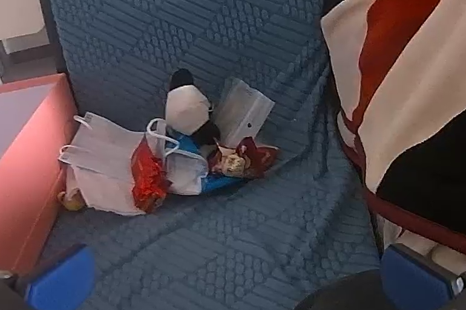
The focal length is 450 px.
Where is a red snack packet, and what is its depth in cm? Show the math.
Position in the image: (148, 172)
Opposite edges: (148, 144), (151, 211)
Size in the image = √((151 − 148)² + (211 − 144)²) = 67 px
Real size ≈ 7.8 cm
Distance from the camera = focal length × real size ÷ size in the image = 450 × 7.8 ÷ 67 = 52.4 cm
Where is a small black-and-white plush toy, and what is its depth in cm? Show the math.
Position in the image: (189, 109)
Opposite edges: (174, 73), (199, 147)
Size in the image = √((199 − 174)² + (147 − 73)²) = 78 px
Real size ≈ 9.6 cm
Distance from the camera = focal length × real size ÷ size in the image = 450 × 9.6 ÷ 78 = 55.4 cm
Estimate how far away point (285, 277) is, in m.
0.394
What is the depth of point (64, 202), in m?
0.509
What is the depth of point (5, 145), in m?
0.655
